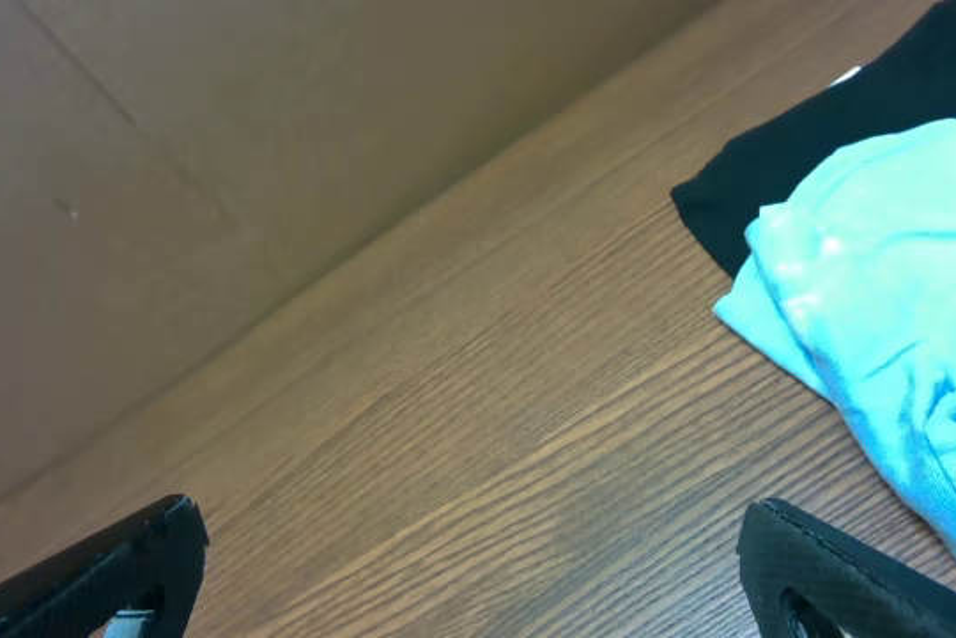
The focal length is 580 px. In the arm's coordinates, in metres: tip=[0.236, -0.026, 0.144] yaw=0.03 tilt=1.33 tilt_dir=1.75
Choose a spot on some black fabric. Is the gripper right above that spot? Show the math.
Black fabric: pixel (946, 73)
Where the gripper would land: below the image
Error right in the image: about 0.232 m
Error up in the image: about 0.308 m
Image right, in the arm's axes = (cos(yaw), sin(yaw)) = (cos(0.03), sin(0.03)) = (1.000, 0.030)
Image up, in the arm's axes = (-sin(yaw), cos(yaw)) = (-0.030, 1.000)
Move = error right * image right + error up * image up = 0.232 * (1.000, 0.030) + 0.308 * (-0.030, 1.000) = (0.223, 0.315) m
Target = tip + move = (0.236, -0.026) + (0.223, 0.315) = (0.459, 0.289) m
Length of the move = sqrt(0.223^2 + 0.315^2) = 0.386 m
Lined up (within 0.02 m)? 0.386 >= 0.02, so no
